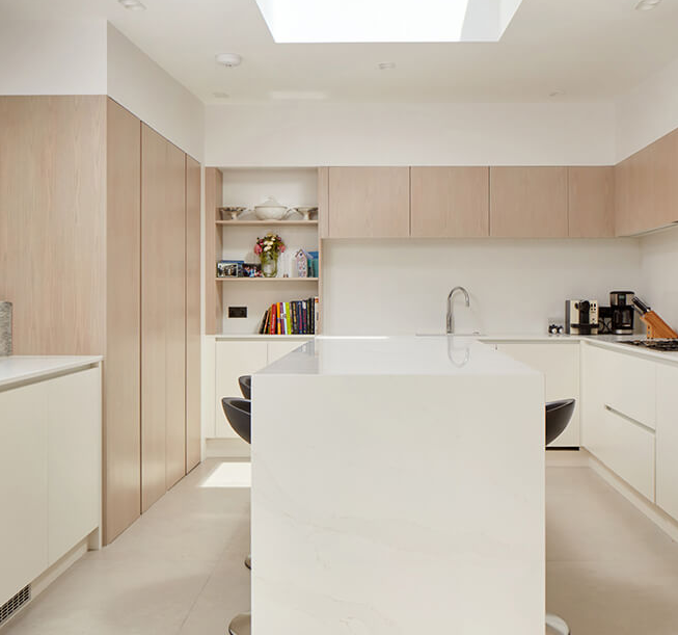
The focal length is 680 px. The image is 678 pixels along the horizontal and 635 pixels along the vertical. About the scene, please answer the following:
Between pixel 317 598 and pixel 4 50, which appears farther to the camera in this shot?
pixel 4 50

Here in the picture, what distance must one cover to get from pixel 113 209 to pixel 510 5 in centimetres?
220

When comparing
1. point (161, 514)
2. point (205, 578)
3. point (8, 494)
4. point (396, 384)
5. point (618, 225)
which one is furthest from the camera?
point (618, 225)

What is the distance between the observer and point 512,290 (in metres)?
5.24

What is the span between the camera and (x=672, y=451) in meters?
3.20

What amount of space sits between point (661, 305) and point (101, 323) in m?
3.73

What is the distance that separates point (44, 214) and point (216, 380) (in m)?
2.07

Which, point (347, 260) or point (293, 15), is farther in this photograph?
point (347, 260)

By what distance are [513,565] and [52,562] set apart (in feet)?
6.04

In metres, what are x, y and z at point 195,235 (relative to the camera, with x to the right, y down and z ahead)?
(-1.03, -0.59, 4.89)

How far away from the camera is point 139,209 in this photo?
12.2ft

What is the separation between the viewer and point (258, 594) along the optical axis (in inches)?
77.5

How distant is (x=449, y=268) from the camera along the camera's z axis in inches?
208

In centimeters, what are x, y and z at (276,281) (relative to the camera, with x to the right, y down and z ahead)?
(-48, -28, 525)

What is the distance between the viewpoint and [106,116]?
325 centimetres

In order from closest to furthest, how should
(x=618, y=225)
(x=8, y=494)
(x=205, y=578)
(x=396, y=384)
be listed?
1. (x=396, y=384)
2. (x=8, y=494)
3. (x=205, y=578)
4. (x=618, y=225)

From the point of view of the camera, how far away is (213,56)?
394 centimetres

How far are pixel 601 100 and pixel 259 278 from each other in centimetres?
282

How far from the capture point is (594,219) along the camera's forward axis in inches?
194

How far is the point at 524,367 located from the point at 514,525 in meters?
0.47

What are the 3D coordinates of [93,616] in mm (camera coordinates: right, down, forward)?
(-900, 1099, 2498)

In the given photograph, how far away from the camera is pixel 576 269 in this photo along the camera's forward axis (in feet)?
17.1
